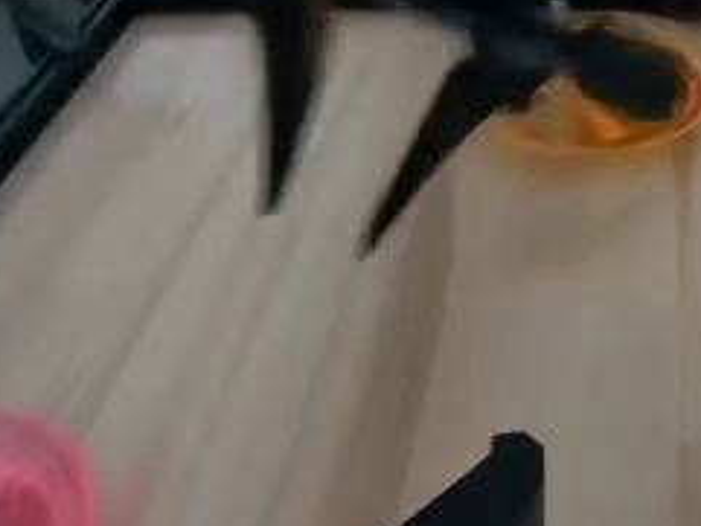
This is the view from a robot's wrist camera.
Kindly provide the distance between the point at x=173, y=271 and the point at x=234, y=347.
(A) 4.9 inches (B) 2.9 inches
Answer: (B)
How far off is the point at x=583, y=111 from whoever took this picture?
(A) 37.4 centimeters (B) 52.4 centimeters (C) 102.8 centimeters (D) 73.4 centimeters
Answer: (B)
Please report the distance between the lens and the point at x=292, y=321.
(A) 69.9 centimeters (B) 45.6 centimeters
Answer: (B)
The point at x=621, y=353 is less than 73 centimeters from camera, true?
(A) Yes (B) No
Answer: (A)
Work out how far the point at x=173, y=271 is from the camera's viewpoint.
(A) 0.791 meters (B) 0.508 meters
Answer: (B)
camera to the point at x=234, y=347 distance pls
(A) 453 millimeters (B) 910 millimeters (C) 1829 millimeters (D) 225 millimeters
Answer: (A)
